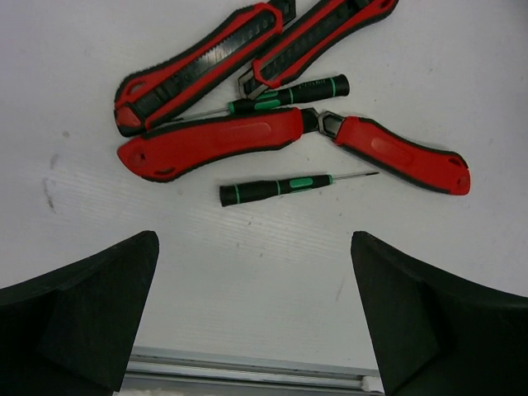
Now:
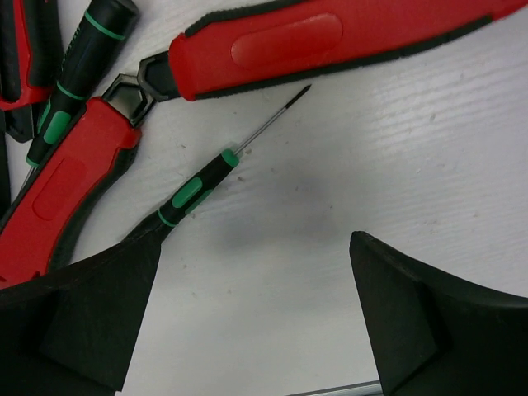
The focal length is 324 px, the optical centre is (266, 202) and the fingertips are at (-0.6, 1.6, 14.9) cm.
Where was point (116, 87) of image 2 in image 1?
[307, 111]
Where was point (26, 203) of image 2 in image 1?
[217, 126]
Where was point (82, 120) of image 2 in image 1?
[286, 112]
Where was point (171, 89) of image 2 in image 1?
[332, 132]
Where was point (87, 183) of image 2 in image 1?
[261, 143]
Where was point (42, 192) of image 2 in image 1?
[233, 128]
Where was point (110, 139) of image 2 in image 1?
[292, 131]
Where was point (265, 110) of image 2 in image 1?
[354, 169]
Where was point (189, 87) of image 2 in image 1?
[344, 139]
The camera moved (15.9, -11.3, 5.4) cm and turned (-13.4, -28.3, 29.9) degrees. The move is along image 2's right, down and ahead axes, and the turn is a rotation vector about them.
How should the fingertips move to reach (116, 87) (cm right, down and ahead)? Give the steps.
Match in image 1: (307, 111)
Lens distortion: small
With the camera's turn undone = (307, 111) rotated by (13.4, 28.3, -29.9) degrees = (408, -62)
Parallax in x = 408 - 116 = 292 px
Pixels from centre = 408 - 266 = 142 px
Depth = (focal length × move right - pixels from centre × move ahead) / parallax = (324 × 15.9 - 142 × 5.4) / 292 = (5151.6 - 766.8) / 292 = 4384.8 / 292 = 15.0 cm
Right of the camera = (x - centre x) × depth / focal length = (116 - 266) × 15.0 / 324 = -6.9 cm
Down from the camera = (y - centre y) × depth / focal length = (87 - 202) × 15.0 / 324 = -5.3 cm
Offset = (right, down, depth) - fingertips = (-6.9, -5.3, 15.0) - (-0.6, 1.6, 14.9) = (-6.3, -6.9, 0.1) cm
Is that point where the fingertips would close? no
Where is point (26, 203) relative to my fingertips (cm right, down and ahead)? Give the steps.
Match in image 1: (217, 126)
Lens distortion: small
With the camera's turn undone = (217, 126) rotated by (13.4, 28.3, -29.9) degrees = (320, 35)
Parallax in x = 320 - 26 = 294 px
Pixels from centre = 320 - 266 = 54 px
Depth = (focal length × move right - pixels from centre × move ahead) / parallax = (324 × 15.9 - 54 × 5.4) / 294 = (5151.6 - 291.6) / 294 = 4860 / 294 = 16.5 cm
Right of the camera ≈ -12.4 cm
Down from the camera ≈ 0.1 cm
Offset = (right, down, depth) - fingertips = (-12.4, 0.1, 16.5) - (-0.6, 1.6, 14.9) = (-11.8, -1.5, 1.6) cm
Is that point where the fingertips would close? no
